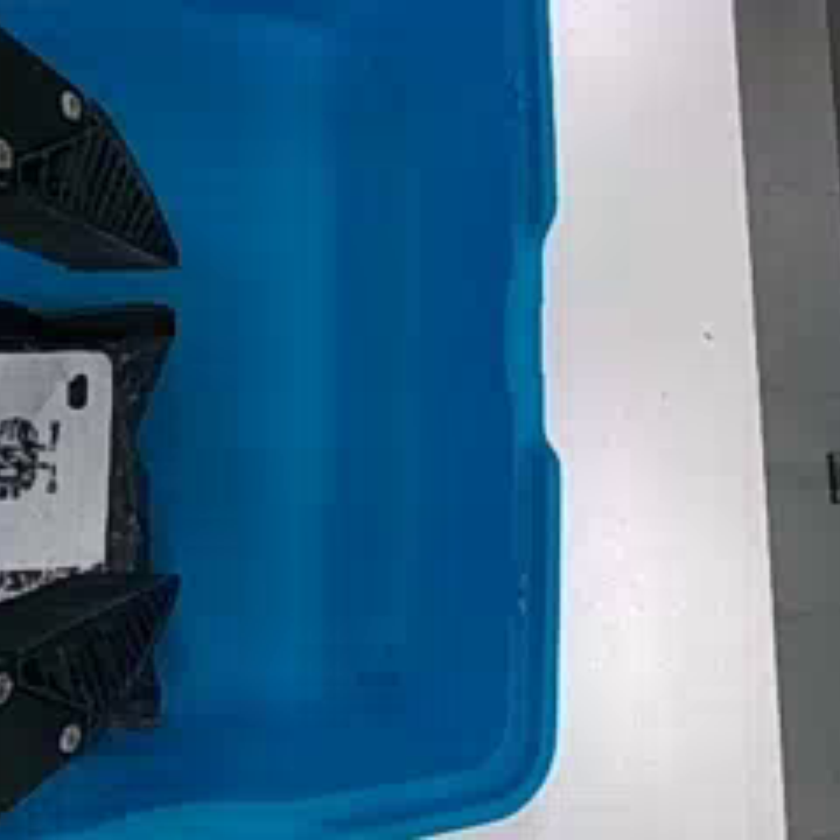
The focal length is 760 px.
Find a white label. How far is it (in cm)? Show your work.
Location: (8, 495)
Opposite edges: (7, 355), (7, 568)
Size in the image = 568 - 355 = 213 px
True size ~ 6.4 cm
Distance from the camera = focal length * true size / size in the image = 760 * 6.4 / 213 = 22.8 cm
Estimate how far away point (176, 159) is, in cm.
29.8
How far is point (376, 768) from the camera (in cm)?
24.2
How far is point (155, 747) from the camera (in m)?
0.24
